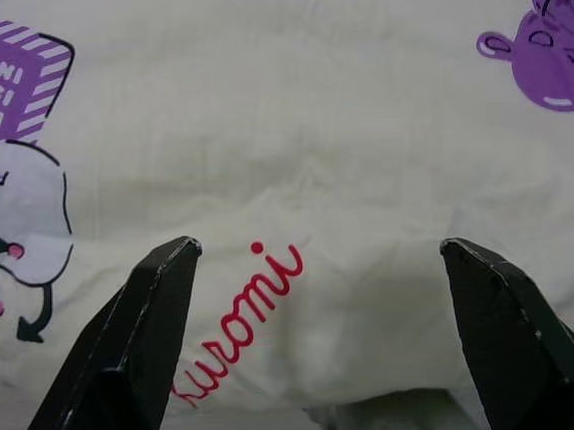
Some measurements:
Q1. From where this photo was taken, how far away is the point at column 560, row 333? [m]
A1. 0.072

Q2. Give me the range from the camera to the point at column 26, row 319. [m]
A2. 0.226

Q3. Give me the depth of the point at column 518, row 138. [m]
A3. 0.218

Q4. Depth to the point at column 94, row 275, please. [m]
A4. 0.221

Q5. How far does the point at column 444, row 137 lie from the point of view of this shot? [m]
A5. 0.222

